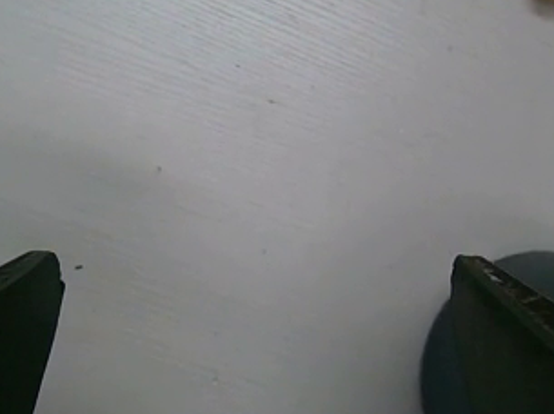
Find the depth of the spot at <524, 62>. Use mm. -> 445 millimetres
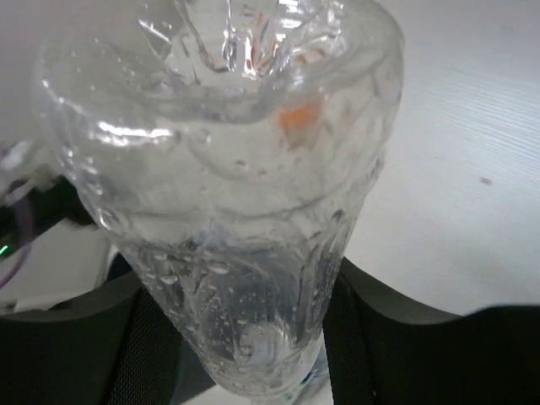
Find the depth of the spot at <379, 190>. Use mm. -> 451 millimetres
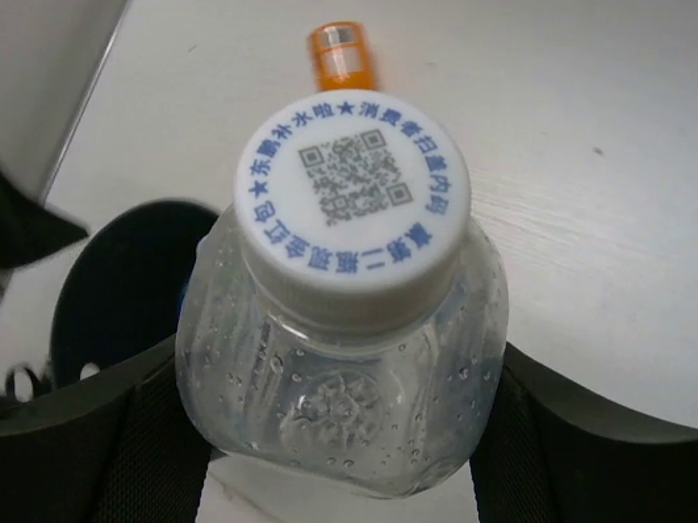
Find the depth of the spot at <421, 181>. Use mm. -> 82 millimetres
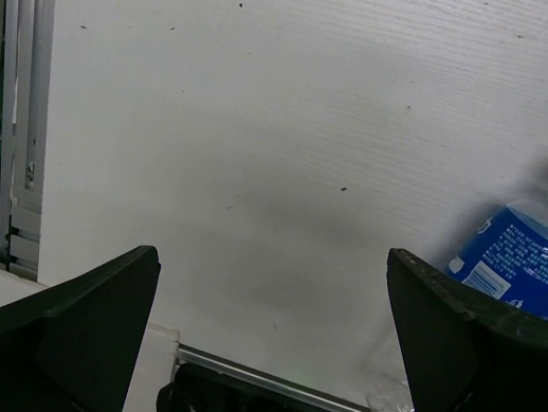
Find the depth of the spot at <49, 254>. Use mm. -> 359 millimetres
